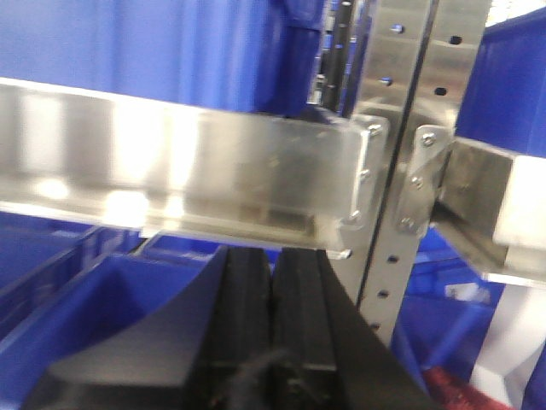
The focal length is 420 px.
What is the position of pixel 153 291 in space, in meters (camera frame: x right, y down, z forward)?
(-0.243, 0.233, 0.935)

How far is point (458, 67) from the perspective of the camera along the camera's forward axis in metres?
0.403

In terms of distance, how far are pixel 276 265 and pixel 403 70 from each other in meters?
0.351

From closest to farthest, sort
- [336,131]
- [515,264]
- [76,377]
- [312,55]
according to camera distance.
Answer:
[76,377]
[336,131]
[515,264]
[312,55]

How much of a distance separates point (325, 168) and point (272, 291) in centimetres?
23.0

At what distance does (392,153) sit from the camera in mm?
444

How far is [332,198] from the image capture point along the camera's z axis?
0.328m

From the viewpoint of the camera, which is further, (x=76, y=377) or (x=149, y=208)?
(x=149, y=208)

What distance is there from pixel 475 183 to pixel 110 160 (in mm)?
313

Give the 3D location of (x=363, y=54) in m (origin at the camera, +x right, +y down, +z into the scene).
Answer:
(0.098, -0.129, 0.411)

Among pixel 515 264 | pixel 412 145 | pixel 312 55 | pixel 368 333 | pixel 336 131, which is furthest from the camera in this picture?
pixel 312 55

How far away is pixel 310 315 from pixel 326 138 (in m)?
0.240

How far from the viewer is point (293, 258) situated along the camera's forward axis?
0.361 ft

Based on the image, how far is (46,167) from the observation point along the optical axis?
32.9cm

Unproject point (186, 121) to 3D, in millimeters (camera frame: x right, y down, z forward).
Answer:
(-57, -48, 316)

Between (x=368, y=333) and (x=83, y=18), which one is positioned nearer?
(x=368, y=333)

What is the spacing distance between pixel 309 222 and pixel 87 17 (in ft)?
0.747

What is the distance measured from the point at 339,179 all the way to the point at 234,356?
260mm

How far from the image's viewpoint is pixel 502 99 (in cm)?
49.4

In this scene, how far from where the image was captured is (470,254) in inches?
14.38

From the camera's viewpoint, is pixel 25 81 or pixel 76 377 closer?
pixel 76 377

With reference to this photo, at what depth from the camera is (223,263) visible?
4.19 inches

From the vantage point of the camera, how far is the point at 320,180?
0.323m
